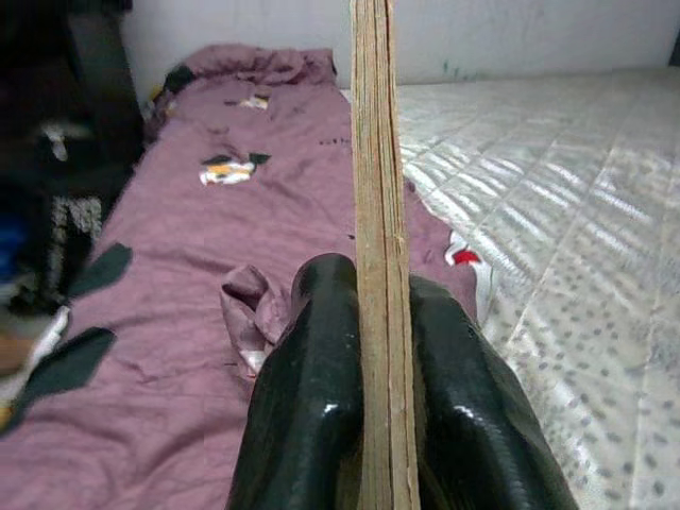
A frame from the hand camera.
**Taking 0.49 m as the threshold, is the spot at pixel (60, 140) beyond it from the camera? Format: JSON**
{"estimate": true}

